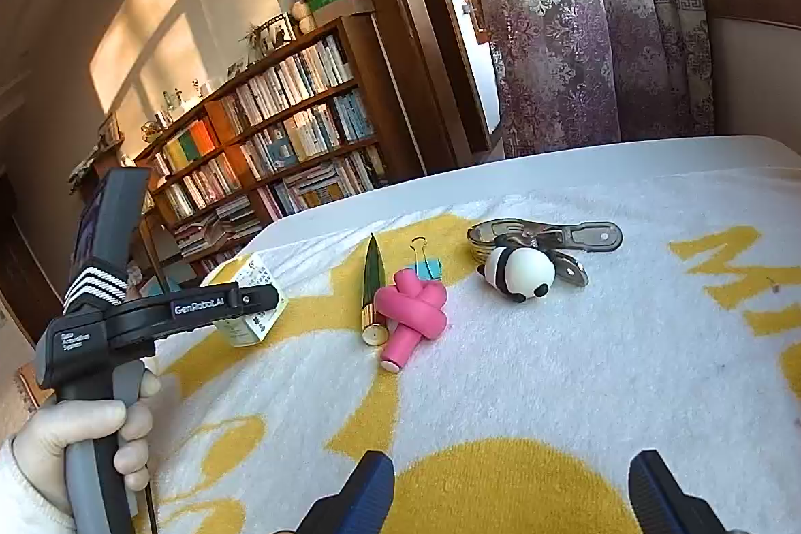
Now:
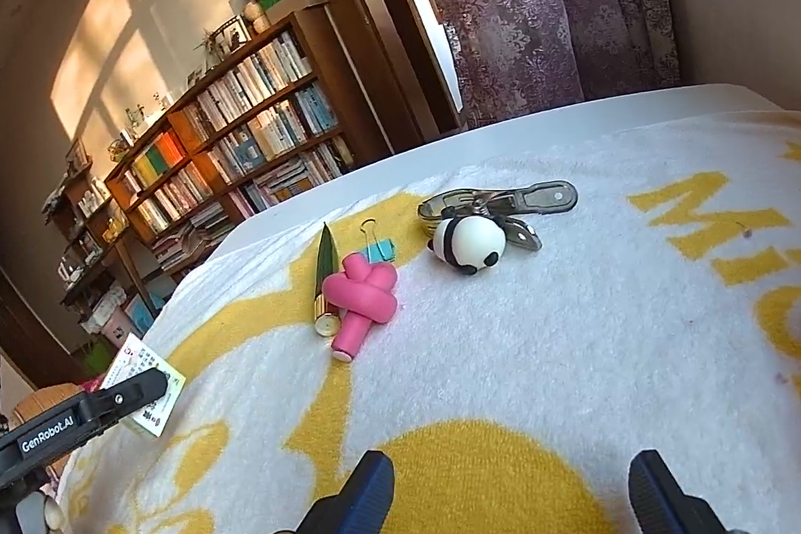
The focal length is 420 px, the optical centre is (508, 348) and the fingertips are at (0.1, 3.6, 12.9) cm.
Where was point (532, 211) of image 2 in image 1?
[578, 247]
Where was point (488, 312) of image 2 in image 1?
[536, 340]
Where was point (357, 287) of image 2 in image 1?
[409, 302]
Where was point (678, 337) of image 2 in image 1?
[711, 379]
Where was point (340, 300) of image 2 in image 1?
[393, 312]
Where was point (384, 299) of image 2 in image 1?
[436, 316]
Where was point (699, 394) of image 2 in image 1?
[728, 432]
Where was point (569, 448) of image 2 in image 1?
[611, 471]
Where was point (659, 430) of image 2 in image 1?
[692, 461]
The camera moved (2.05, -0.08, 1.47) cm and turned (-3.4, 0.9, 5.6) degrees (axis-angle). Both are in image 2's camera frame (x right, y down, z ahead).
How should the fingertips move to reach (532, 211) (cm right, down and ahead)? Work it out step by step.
In image 1: (578, 247)
Lens distortion: small
With the camera's turn undone = (578, 247) rotated by (3.4, -0.9, -5.6) degrees = (561, 214)
Disparity in x = 561 - 532 = 29 px
Pixels from centre = 561 - 508 = 53 px
Depth = (focal length * move right - pixels from centre * move ahead) / disparity = (420 * 2.05 - 53 * 1.47) / 29 = (861 - 77.91) / 29 = 783.09 / 29 = 27.0 cm
Right of the camera: about 1.6 cm
Down from the camera: about -9.2 cm
From the fingertips = (right, down, depth) - fingertips = (1.6, -9.2, 27.0) - (0.1, 3.6, 12.9) = (1.5, -12.8, 14.1) cm
Between the fingers? no
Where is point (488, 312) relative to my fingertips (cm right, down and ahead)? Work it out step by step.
In image 1: (536, 340)
Lens distortion: small
With the camera's turn undone = (536, 340) rotated by (3.4, -0.9, -5.6) degrees = (527, 313)
Disparity in x = 527 - 488 = 39 px
Pixels from centre = 527 - 508 = 19 px
Depth = (focal length * move right - pixels from centre * move ahead) / disparity = (420 * 2.05 - 19 * 1.47) / 39 = (861 - 27.93) / 39 = 833.07 / 39 = 21.4 cm
Right of the camera = (x - centre x) * depth / focal length = (488 - 508) * 21.4 / 420 = -1.0 cm
Down from the camera = (y - centre y) * depth / focal length = (312 - 348) * 21.4 / 420 = -1.8 cm
From the fingertips = (right, down, depth) - fingertips = (-1.0, -1.8, 21.4) - (0.1, 3.6, 12.9) = (-1.1, -5.4, 8.5) cm
Between the fingers? no
